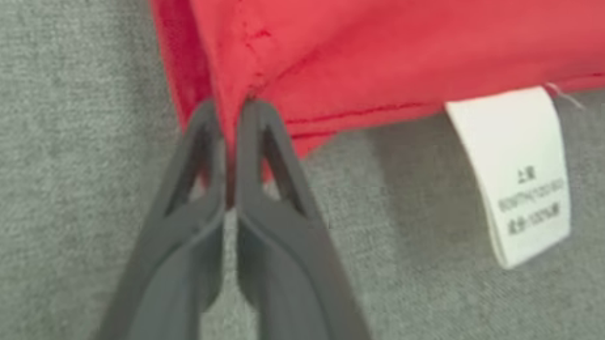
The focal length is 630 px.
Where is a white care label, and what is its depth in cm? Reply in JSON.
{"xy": [519, 175], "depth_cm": 12.3}
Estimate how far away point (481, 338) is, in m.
0.131
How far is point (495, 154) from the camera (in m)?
0.123
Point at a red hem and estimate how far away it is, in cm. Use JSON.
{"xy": [407, 106], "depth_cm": 13.5}
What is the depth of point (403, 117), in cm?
13.5
